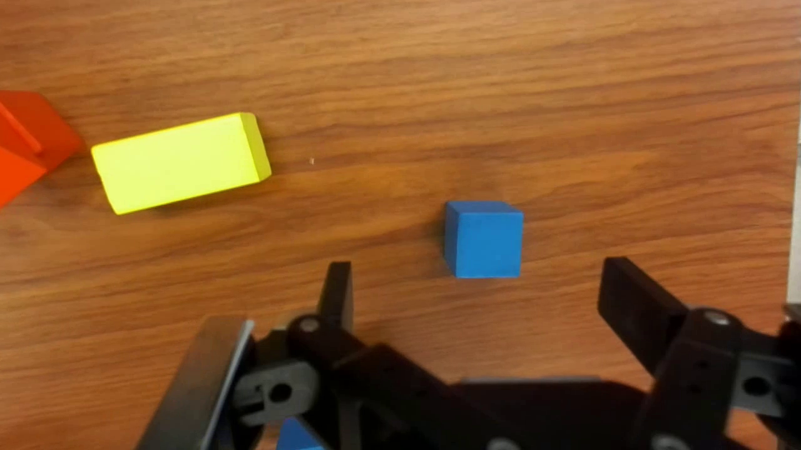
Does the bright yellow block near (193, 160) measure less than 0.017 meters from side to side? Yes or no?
No.
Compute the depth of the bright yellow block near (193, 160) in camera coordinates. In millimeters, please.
182 millimeters from the camera.
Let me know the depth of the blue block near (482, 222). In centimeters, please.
It's about 19.0 centimeters away.
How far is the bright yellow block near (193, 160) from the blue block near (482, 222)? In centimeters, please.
That's roughly 11.9 centimeters.
